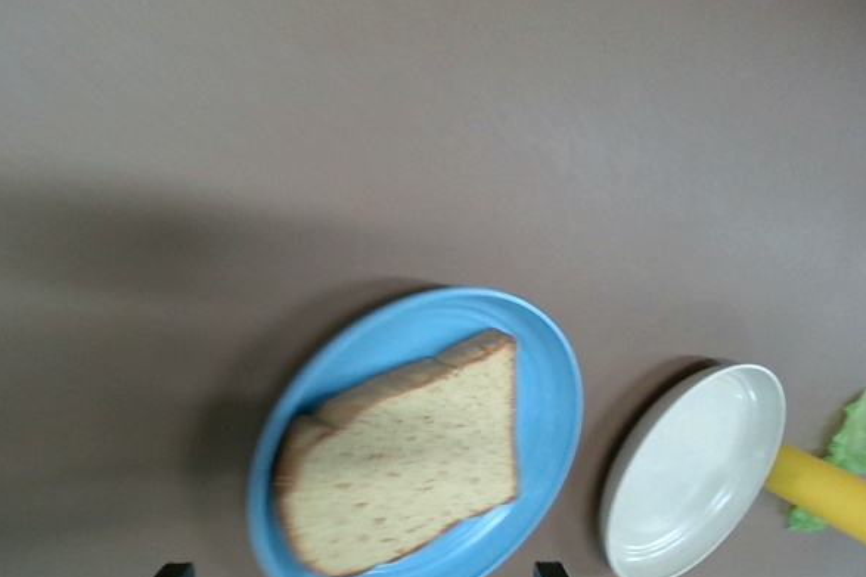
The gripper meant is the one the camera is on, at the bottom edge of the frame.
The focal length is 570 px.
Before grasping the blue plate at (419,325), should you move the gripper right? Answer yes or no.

yes

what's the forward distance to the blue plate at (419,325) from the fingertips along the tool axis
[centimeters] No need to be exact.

13 cm

